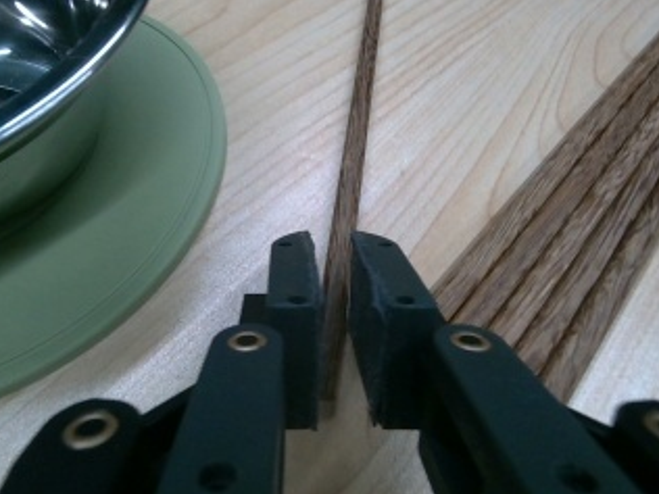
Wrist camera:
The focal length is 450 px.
How far is point (353, 53) from where the picture was taken (mm)?

166 mm.

So how far away from us is point (345, 476) in this picture (mm)?

95 mm.

Quick sanity check: point (59, 351) more than 200 mm out from the camera? (Y/N)

N.

Tell me how far into the scene point (217, 244) sits, measured from the camera. (Unit: mm)

120 mm.

Report the point-to-point distance between point (345, 476) and point (353, 53). (Unit: mm)

139 mm.

